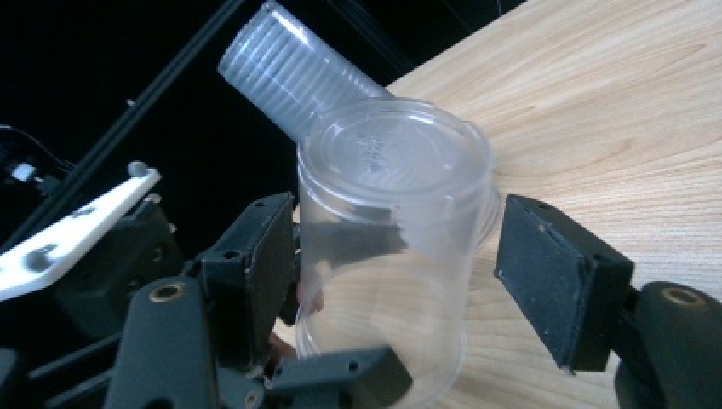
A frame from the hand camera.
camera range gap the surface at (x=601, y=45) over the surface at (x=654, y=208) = 9.6 centimetres
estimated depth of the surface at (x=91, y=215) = 14.8 centimetres
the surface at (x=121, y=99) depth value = 97.1 centimetres
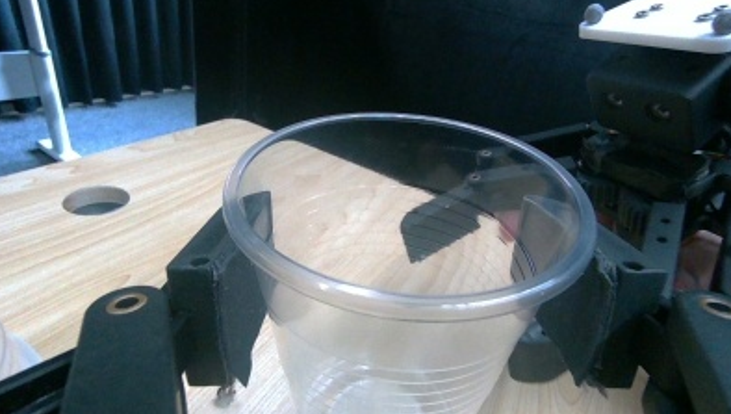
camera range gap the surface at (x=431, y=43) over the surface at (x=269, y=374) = 87.0 centimetres
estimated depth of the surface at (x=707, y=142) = 15.2 centimetres
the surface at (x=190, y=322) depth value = 7.2 centimetres
